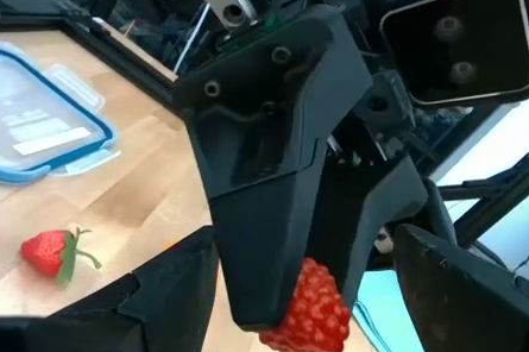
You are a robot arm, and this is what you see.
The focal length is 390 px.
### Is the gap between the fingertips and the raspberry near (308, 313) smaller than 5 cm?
yes

